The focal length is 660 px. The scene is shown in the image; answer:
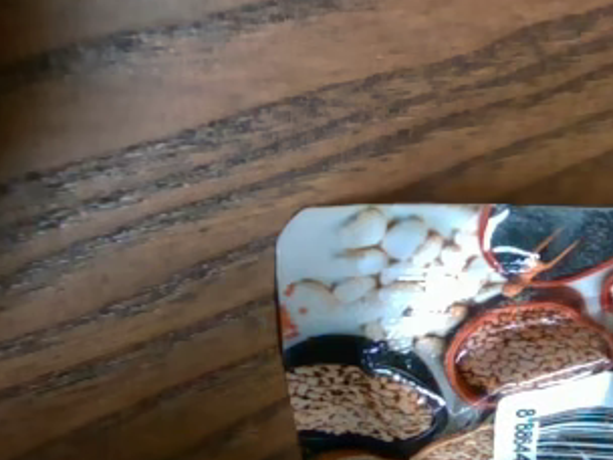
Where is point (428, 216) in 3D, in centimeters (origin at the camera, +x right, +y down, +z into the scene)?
(1.5, -0.2, 8.0)

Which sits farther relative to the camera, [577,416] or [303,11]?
[577,416]

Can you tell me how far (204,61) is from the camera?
6.4 cm

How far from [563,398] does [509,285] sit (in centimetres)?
2.0

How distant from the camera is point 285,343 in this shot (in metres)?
0.078

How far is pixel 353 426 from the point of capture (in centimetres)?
8.4

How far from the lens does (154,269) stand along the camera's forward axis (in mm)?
68

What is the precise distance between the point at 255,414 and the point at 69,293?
0.027m

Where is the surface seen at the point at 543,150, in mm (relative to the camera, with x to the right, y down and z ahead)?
(33, -11, 88)

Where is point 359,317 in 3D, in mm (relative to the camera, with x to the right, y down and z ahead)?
(7, 11, 80)

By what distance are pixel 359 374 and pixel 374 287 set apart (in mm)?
12

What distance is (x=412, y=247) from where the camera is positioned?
8.0 centimetres

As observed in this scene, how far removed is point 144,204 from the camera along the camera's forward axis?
0.215 feet

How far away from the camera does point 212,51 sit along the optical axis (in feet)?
0.211

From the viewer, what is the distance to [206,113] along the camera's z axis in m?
0.066

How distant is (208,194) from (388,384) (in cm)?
3.5

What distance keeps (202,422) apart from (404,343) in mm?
27

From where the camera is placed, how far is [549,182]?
0.298ft

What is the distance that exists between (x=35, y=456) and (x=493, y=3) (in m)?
0.071

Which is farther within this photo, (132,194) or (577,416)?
(577,416)
